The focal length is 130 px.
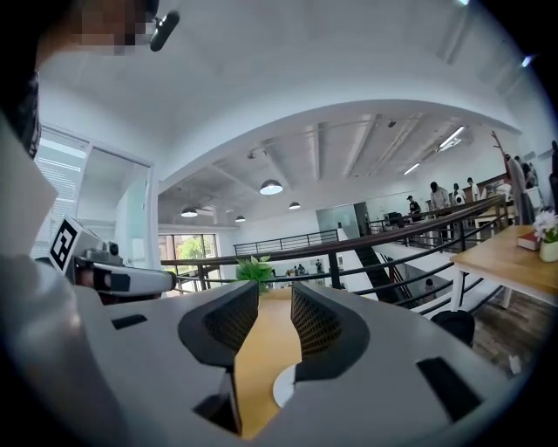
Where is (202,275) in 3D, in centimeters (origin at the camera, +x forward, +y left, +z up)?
(129.8, 82.8, -63.6)

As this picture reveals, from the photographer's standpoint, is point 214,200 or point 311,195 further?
point 311,195

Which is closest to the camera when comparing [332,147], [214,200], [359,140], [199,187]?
[359,140]

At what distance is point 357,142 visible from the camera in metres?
3.392

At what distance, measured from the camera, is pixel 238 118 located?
119.2 centimetres

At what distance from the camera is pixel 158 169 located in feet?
4.829

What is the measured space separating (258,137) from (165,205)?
462.1 centimetres

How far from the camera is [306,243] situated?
6148 millimetres

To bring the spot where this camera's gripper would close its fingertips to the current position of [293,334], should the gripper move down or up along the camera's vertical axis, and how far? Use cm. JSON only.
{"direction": "down", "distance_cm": 36.0}

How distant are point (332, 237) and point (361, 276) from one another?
3138 mm

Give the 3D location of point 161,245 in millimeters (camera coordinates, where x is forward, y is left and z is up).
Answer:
(4359, 4755, -1105)

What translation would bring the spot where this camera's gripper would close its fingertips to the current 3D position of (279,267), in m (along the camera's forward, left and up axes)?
(5.841, -0.168, -2.233)

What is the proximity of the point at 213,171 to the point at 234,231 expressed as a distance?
3.813m

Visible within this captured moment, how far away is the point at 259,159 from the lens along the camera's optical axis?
3.800 meters

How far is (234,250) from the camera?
679.2 centimetres

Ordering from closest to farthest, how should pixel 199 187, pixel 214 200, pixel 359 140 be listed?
pixel 359 140, pixel 199 187, pixel 214 200

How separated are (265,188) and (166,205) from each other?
391.4cm

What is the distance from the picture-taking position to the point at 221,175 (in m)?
4.278

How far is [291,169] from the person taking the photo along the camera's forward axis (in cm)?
492.1

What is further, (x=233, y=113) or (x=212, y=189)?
(x=212, y=189)

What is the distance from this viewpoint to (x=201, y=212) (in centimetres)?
437.7

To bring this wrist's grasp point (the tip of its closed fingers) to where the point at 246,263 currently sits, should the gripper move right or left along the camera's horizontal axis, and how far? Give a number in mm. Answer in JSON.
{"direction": "left", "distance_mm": 129}

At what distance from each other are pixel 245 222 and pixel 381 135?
6.866 m

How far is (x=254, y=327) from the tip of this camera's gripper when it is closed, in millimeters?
522

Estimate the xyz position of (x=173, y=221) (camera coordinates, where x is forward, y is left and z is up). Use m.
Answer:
(4.066, 3.773, -0.077)

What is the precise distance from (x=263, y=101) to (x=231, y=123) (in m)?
0.425

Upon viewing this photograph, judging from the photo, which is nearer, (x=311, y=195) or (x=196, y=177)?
(x=196, y=177)
